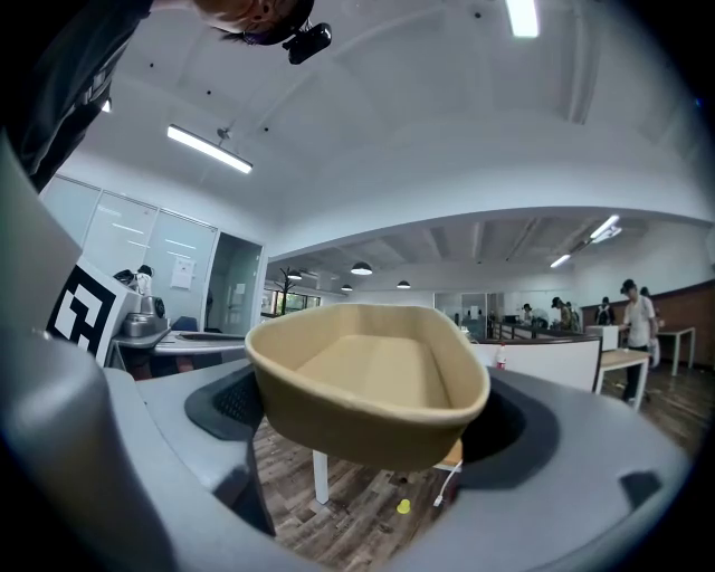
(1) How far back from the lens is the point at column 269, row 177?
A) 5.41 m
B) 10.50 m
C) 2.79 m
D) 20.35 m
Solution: C)
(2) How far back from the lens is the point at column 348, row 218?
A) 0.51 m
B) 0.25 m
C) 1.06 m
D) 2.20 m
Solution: D)
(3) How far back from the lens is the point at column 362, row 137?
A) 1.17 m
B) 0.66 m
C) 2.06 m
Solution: C)
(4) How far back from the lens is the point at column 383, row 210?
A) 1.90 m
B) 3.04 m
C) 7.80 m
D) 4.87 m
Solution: A)
